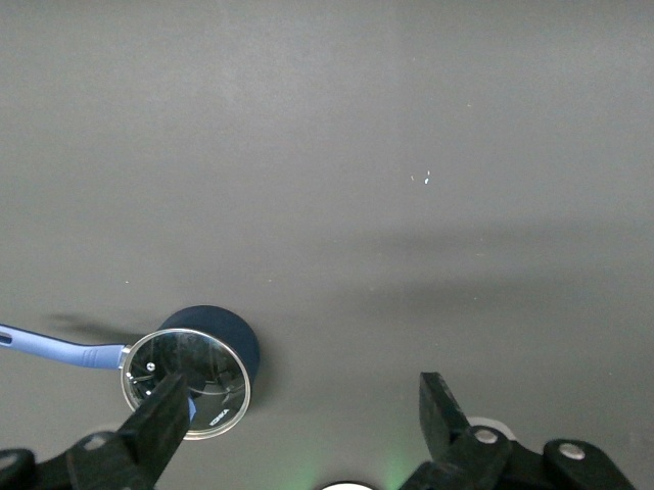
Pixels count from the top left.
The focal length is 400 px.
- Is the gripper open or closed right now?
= It's open.
- quick check: the spot at pixel [87, 471] or the light blue handle seen at [62, 351] closer to cam?
= spot at pixel [87, 471]
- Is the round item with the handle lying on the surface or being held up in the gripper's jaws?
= It is lying on the grey surface, not held in the jaws.
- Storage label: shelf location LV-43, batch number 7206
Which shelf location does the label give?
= The label gives shelf location LV-43.
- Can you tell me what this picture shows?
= A dark open gripper is above a plain grey surface, with a small dark blue pan with a light blue handle and a glass lid at the lower left.
- What's the distance from my viewpoint to the spot at pixel [466, 293] in millimetres? Roughly is fine. Just the number.
= 554
- The spot at pixel [406, 156] is how far from the camera in millimetres? Roughly is fine. Just the number.
= 506
- Please give distance of the light blue handle seen at [62, 351] from the spot at pixel [456, 87]. Report lengths in millimetres. Roughly is fine. Just the number.
= 597
